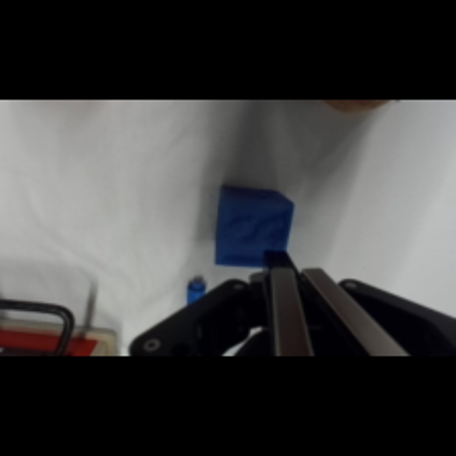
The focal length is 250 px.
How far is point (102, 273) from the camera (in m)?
0.24
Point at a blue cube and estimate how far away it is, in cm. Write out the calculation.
Position in the image: (253, 222)
Opposite edges: (219, 225), (288, 231)
Span in the image = sqrt((288 - 219)**2 + (231 - 225)**2) = 69 px
Real span ~ 5.2 cm
Distance from the camera = focal length * real span / span in the image = 250 * 5.2 / 69 = 18.8 cm
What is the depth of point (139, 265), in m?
0.24
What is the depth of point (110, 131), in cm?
20.6
